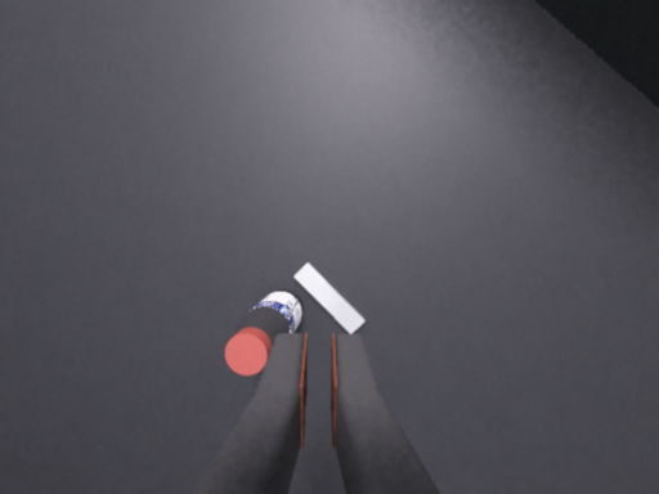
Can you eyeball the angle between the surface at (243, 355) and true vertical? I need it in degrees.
90
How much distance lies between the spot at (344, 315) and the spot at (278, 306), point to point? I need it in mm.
82
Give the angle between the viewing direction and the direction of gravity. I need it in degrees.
6
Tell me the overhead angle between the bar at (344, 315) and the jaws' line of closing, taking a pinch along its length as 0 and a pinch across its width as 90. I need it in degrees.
44
